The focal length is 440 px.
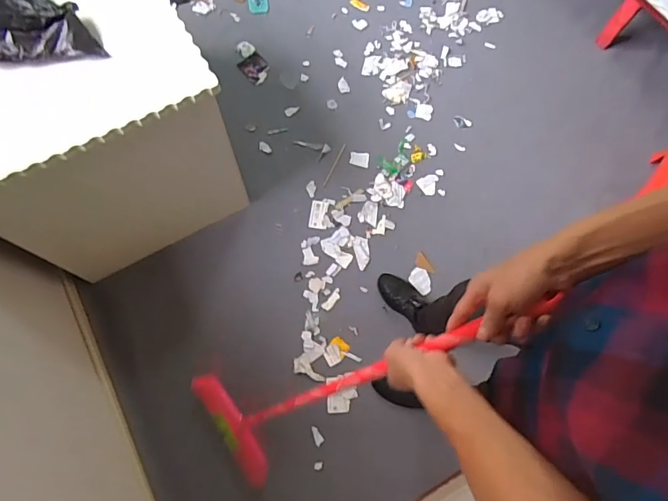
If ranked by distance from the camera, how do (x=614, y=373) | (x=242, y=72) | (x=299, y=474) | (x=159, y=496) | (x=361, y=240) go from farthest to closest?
(x=242, y=72) → (x=361, y=240) → (x=299, y=474) → (x=159, y=496) → (x=614, y=373)

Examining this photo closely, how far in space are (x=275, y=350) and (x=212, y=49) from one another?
1.296 meters

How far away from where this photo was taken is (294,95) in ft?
5.422

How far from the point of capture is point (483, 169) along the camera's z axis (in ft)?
5.268

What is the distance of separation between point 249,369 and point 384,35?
54.55 inches

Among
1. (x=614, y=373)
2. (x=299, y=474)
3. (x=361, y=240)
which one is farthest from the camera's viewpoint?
(x=361, y=240)

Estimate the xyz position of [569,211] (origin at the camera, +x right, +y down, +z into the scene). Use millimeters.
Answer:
(830, -137, 1545)

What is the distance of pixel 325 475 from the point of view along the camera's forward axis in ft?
4.104

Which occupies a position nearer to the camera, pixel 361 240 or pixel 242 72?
pixel 361 240

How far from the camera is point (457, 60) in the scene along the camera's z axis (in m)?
1.735

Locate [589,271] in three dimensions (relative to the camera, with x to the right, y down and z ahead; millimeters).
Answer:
(252, 21, 433)

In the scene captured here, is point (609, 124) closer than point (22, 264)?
No

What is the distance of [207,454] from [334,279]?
0.625m

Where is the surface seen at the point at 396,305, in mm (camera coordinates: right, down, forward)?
(194, 171, 1371)

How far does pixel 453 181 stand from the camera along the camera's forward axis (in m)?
1.567

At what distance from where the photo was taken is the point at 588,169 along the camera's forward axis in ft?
5.544

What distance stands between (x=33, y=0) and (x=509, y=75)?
1569 millimetres

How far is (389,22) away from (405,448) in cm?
159.5

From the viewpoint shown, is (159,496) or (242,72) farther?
(242,72)

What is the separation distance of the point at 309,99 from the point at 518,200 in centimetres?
85.2

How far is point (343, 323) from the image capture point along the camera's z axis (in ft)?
4.526

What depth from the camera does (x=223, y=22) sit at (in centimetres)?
181.2

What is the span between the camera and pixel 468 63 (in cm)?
174.1
